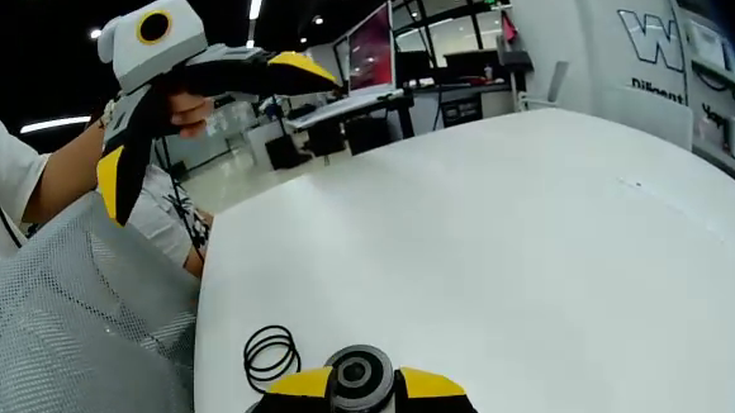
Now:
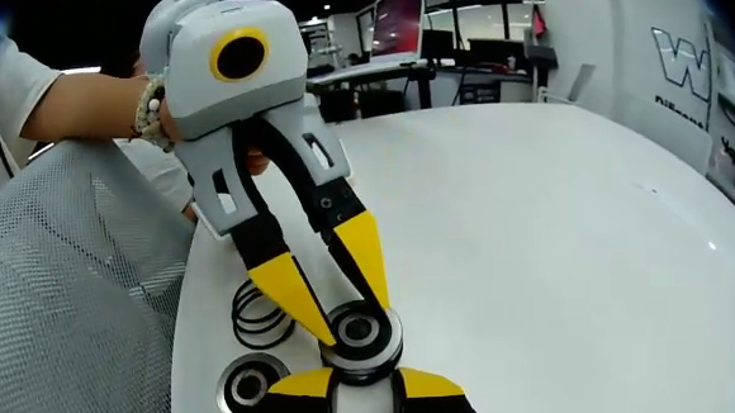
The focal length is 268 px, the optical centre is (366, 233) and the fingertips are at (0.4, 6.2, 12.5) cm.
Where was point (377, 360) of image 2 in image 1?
[372, 393]
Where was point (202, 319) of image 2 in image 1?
[216, 368]
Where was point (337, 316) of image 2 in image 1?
[335, 361]
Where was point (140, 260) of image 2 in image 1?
[146, 313]
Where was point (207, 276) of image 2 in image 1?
[216, 328]
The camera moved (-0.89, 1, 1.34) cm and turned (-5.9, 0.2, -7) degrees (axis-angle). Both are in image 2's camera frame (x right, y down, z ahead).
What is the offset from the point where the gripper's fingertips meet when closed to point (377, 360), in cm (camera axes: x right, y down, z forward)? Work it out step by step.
In image 1: (372, 393)
Lens distortion: too large to triangulate
Estimated depth ~ 11.3 cm
Right of the camera ~ 0.5 cm
Down from the camera ~ 5.8 cm
Offset = (right, down, depth) - fingertips = (0.5, 5.8, 11.3) - (0.4, 6.2, 12.5) = (0.1, -0.4, -1.2) cm
Between the fingers? yes
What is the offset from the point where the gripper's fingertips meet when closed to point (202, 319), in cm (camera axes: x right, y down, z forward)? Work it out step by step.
In image 1: (216, 368)
Lens distortion: too large to triangulate
Estimated depth ~ 15.9 cm
Right of the camera ~ -11.8 cm
Down from the camera ~ 6.2 cm
Offset = (right, down, depth) - fingertips = (-11.8, 6.2, 15.9) - (0.4, 6.2, 12.5) = (-12.2, 0.0, 3.4) cm
Between the fingers? no
